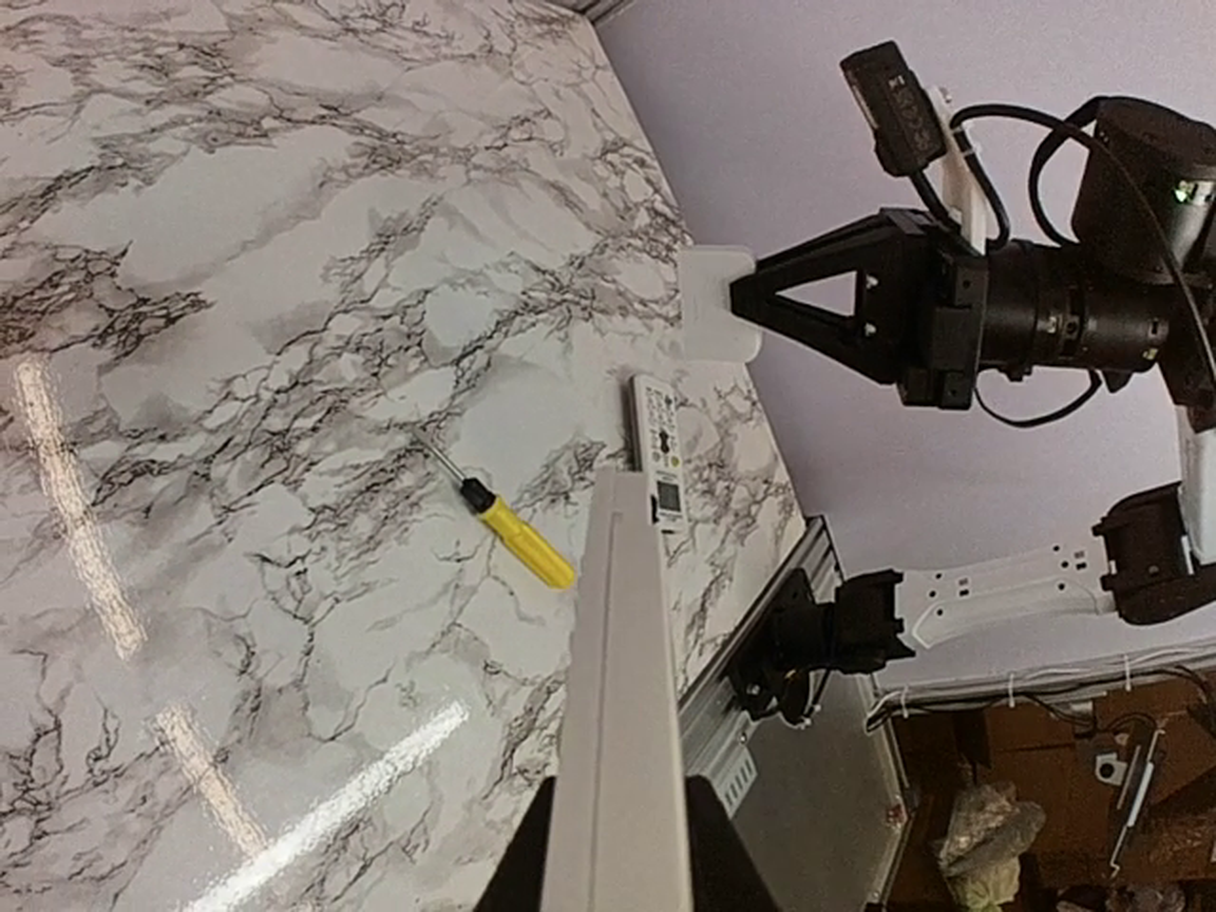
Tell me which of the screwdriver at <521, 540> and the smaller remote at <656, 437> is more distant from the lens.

smaller remote

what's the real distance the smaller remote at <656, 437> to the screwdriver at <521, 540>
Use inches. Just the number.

6.6

